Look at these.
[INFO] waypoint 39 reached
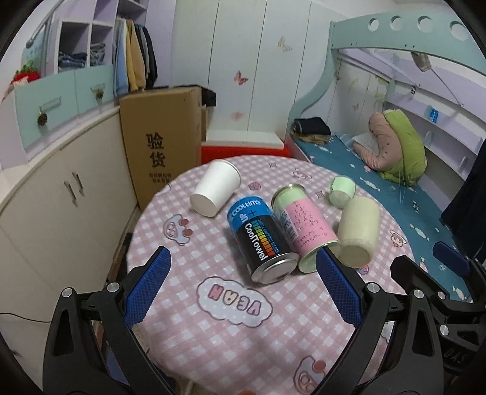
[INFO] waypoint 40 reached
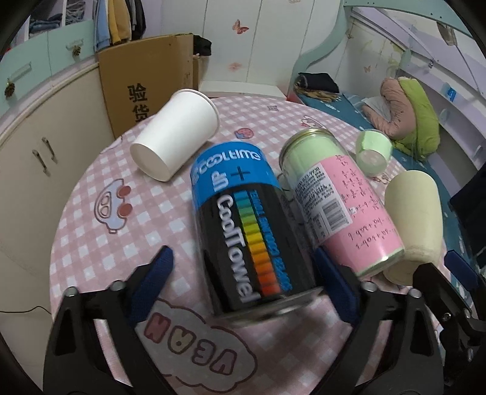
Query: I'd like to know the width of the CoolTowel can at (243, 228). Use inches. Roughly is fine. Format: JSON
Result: {"answer_in": 2}
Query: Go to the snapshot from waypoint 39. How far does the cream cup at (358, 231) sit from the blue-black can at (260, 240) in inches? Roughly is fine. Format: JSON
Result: {"answer_in": 6}
